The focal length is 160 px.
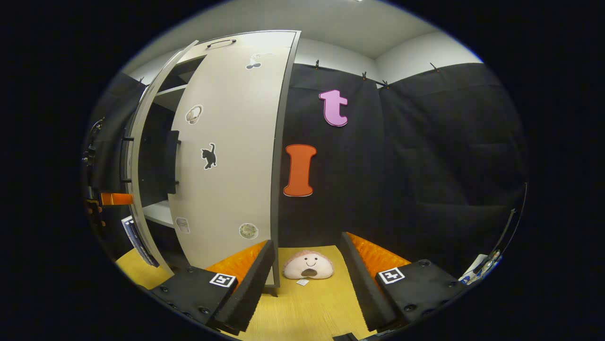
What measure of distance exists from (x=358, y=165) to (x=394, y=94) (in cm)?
70.5

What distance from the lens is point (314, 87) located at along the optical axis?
0.863 m

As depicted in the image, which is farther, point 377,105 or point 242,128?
point 377,105

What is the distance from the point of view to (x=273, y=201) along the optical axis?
12.06 inches

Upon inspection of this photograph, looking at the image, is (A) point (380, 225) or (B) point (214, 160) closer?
(B) point (214, 160)

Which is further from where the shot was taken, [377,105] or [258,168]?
[377,105]

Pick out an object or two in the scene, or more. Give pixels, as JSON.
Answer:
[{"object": "yellow wooden tabletop", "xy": [312, 303]}]

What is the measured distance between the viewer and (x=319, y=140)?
88.3 centimetres

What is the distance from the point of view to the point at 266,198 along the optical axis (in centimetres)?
30.3

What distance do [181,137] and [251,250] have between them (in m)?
0.303

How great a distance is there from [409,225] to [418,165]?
1.395 ft

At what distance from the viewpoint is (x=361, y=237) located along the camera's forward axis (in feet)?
3.102

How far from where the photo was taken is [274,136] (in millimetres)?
305

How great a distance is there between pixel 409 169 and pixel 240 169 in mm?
928

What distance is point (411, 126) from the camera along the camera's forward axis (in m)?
0.747

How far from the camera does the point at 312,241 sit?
0.908m

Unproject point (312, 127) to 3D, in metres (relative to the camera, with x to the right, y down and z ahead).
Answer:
(0.061, -0.322, 0.873)

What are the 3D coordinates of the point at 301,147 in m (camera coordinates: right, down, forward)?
(-0.007, -0.179, 0.867)
